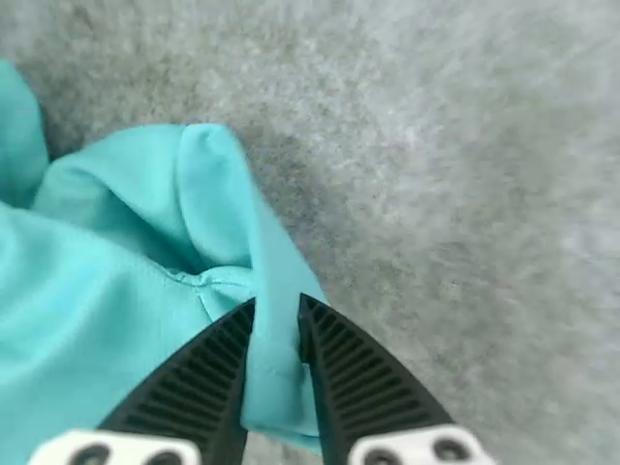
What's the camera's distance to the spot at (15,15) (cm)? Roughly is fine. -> about 16 cm
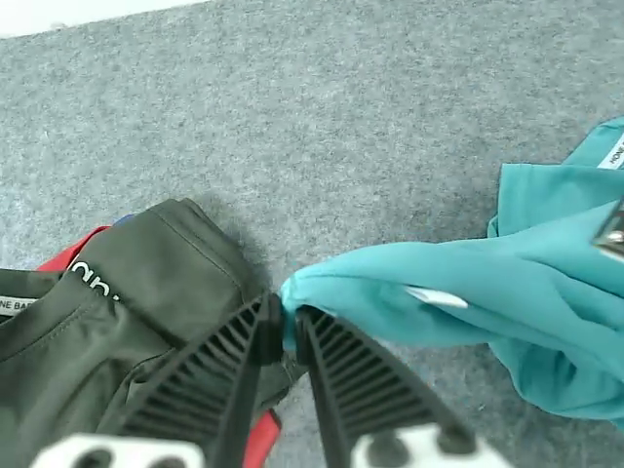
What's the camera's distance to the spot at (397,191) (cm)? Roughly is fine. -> about 29 cm
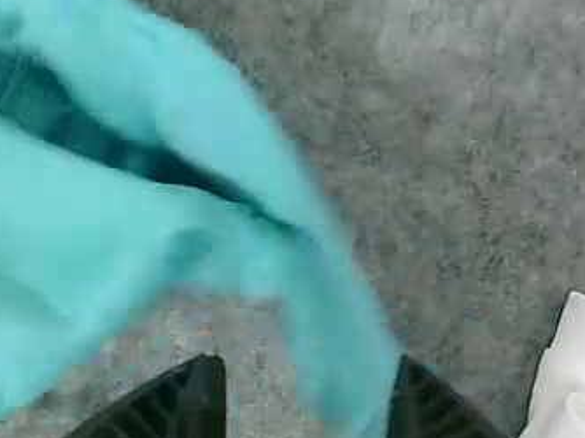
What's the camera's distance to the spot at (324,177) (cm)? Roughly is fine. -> about 23 cm
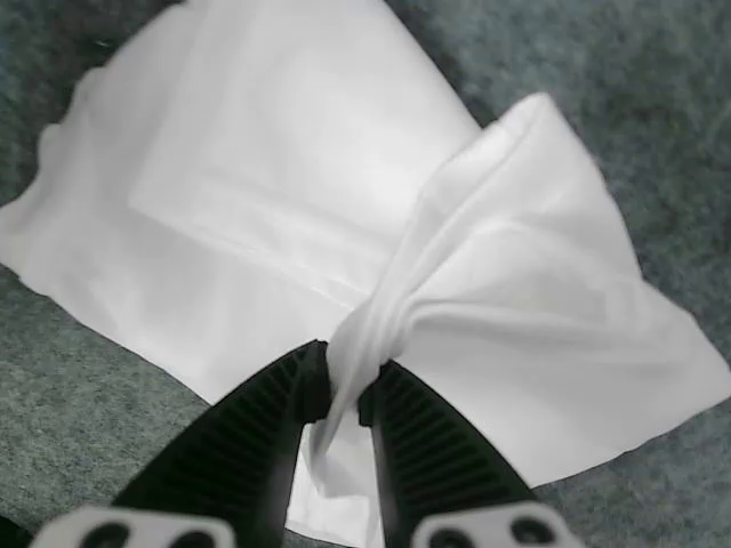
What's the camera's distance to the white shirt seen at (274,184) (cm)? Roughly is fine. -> about 16 cm
